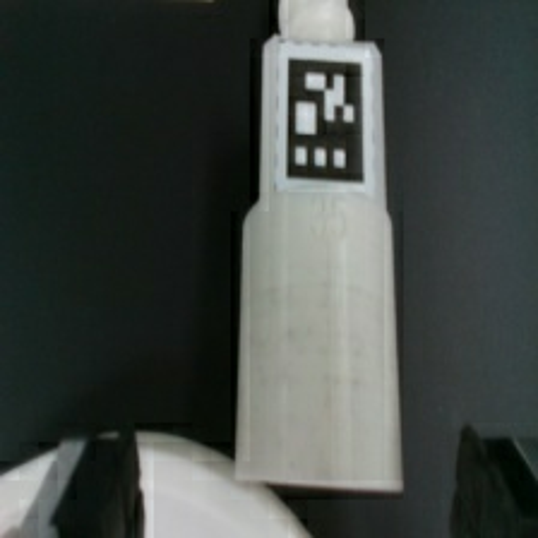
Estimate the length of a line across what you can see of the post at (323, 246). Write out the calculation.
Physical size ≈ 3.7 cm
Opposite edges: (243, 246), (392, 246)
Apparent size = 392 - 243 = 149 px
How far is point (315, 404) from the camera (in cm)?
8.2
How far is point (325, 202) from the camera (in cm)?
8.8
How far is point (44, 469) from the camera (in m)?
0.106
